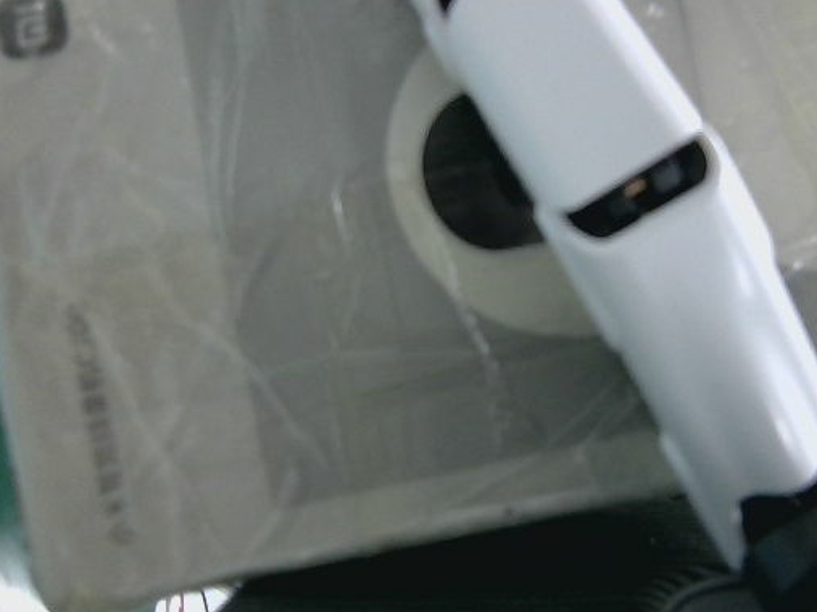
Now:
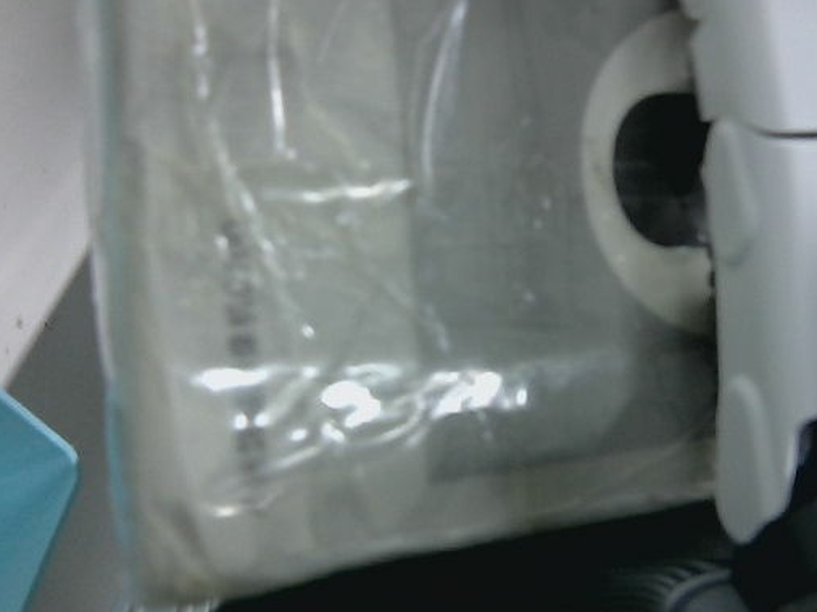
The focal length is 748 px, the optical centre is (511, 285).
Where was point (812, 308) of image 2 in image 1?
moved
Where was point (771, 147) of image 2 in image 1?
moved
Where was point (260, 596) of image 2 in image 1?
on the gripper
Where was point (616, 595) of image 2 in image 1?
on the gripper
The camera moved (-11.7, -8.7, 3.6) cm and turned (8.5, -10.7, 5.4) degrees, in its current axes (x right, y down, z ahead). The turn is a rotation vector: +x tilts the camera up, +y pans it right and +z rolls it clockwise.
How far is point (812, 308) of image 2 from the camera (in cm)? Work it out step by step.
Same point in image 1: it moved, so can't triangulate
Depth by eye ≈ 9.3 cm
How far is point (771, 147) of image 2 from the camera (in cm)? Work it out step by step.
Same point in image 1: it moved, so can't triangulate
Depth by eye ≈ 9.6 cm
